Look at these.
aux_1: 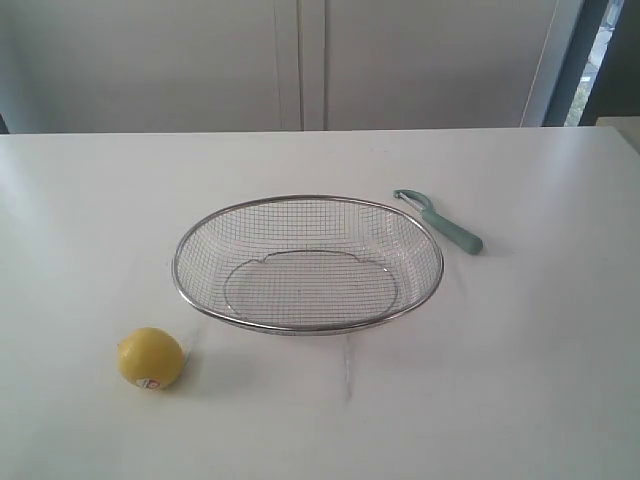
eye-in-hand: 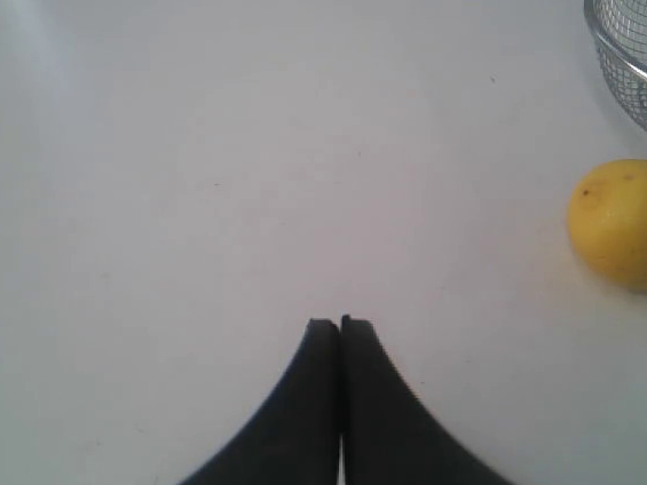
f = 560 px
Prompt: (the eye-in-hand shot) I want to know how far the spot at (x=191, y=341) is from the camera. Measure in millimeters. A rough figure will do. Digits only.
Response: 253

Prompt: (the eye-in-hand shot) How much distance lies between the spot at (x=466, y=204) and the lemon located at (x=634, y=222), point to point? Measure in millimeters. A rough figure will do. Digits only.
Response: 93

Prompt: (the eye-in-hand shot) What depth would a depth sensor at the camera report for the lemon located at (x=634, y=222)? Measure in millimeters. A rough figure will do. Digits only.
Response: 228

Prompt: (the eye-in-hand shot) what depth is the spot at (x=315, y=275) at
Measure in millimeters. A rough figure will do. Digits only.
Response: 276

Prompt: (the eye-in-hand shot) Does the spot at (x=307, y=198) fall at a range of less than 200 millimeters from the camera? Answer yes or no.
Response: no

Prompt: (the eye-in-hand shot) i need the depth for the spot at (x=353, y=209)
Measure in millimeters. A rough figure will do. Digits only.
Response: 306

